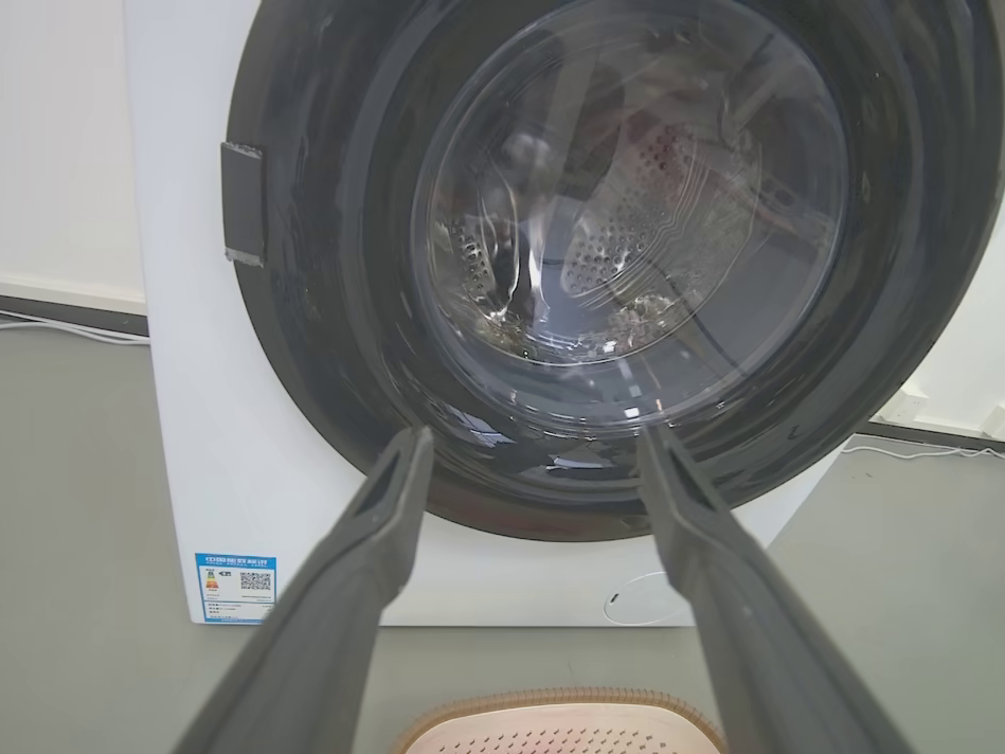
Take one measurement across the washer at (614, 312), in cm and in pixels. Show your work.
Physical size ≈ 59.3 cm
Endpoints: (149, 312), (951, 312)
Size in pixels = 951 - 149 = 802 px
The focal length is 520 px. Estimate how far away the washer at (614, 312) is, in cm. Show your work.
Depth = focal length * physical size / size in pixels = 520 * 59.3 / 802 = 38.4 cm
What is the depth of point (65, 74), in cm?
81.0
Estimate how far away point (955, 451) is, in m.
1.645
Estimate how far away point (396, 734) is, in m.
0.525
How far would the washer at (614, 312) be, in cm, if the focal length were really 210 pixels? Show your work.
Depth = focal length * physical size / size in pixels = 210 * 59.3 / 802 = 15.5 cm
